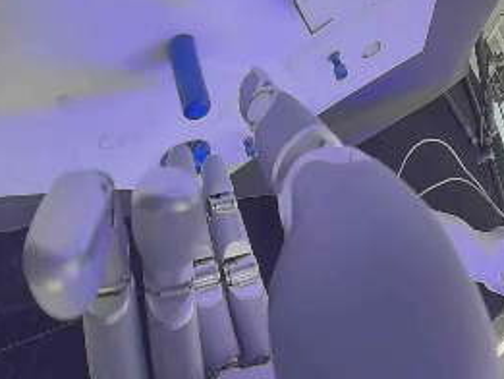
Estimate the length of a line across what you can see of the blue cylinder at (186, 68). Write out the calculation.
True span ≈ 4.5 cm
Endpoints: (178, 35), (198, 116)
Apparent span = √((198 − 178)² + (116 − 35)²) = 83 px
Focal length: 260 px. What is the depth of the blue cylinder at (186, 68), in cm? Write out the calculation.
Depth = focal length × true span ÷ apparent span = 260 × 4.5 ÷ 83 = 14.1 cm
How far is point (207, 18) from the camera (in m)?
0.139
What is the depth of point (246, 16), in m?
0.152
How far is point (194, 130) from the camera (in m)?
0.255
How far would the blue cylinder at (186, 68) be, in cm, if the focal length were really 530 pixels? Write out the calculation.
Depth = focal length × true span ÷ apparent span = 530 × 4.5 ÷ 83 = 28.7 cm
